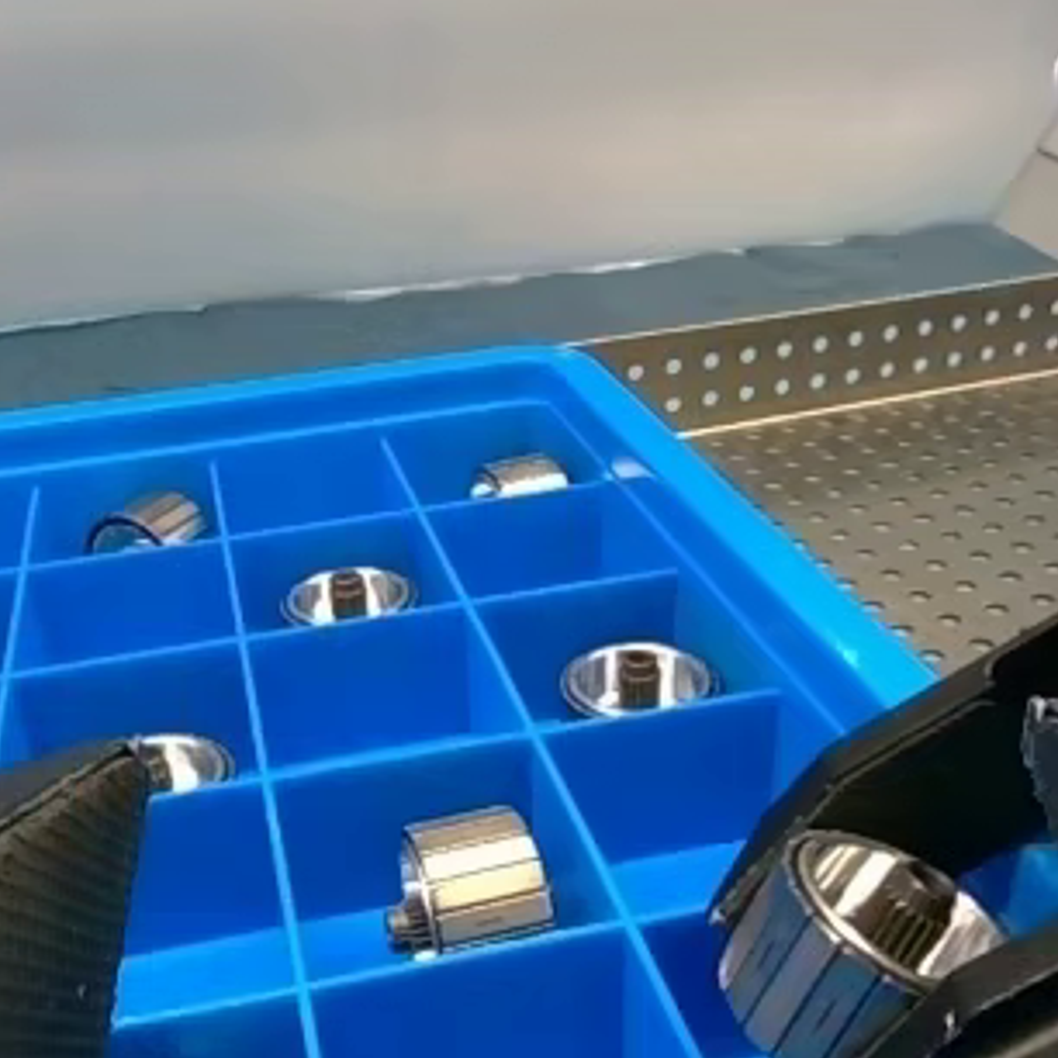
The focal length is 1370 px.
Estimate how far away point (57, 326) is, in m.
0.64
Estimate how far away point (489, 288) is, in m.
0.66
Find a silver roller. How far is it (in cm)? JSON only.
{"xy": [852, 928], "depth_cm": 16.9}
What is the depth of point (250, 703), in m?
0.27
